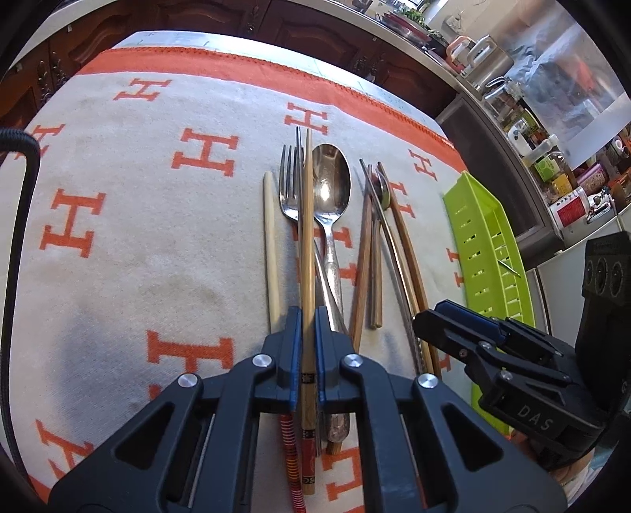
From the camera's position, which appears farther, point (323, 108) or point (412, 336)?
point (323, 108)

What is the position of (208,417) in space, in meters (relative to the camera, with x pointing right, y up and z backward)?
(-0.034, -0.058, -0.062)

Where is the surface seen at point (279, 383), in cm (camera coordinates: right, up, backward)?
(-1.0, -4.6, -7.3)

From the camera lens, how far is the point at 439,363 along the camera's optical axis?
0.16 meters

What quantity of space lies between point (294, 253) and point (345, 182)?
6.8 cm

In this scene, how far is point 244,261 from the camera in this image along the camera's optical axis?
0.14 m

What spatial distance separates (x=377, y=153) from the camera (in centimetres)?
25.0

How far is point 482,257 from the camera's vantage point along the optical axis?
0.20 m

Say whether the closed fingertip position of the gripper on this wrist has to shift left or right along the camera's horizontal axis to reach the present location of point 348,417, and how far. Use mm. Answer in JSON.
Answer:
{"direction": "right", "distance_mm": 22}

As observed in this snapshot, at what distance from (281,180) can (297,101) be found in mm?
133

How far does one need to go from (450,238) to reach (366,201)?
126 mm

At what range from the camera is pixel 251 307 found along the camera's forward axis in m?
0.13

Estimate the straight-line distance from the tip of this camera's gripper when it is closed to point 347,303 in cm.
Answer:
3.4

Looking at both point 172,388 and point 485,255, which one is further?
point 485,255

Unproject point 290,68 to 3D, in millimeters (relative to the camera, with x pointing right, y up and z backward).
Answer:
(-27, 250, -270)

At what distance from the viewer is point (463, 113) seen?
2.170 feet

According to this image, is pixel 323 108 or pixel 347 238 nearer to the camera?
pixel 347 238

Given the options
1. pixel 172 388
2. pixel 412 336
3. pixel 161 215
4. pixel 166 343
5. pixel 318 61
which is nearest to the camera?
pixel 172 388

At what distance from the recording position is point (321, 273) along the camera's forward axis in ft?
0.48

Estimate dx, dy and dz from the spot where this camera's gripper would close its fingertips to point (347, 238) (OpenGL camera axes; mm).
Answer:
(28, 41, -46)

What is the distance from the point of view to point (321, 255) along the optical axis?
0.522 ft

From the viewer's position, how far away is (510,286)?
24.3 centimetres

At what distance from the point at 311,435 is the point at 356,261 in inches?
4.66

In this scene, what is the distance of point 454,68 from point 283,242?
1272 millimetres

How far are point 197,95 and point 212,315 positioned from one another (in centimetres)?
19.8

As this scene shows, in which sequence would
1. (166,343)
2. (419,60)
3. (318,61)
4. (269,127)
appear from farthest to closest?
(419,60), (318,61), (269,127), (166,343)

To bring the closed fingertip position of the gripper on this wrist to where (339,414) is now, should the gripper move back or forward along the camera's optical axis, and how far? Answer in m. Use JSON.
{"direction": "back", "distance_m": 0.021}
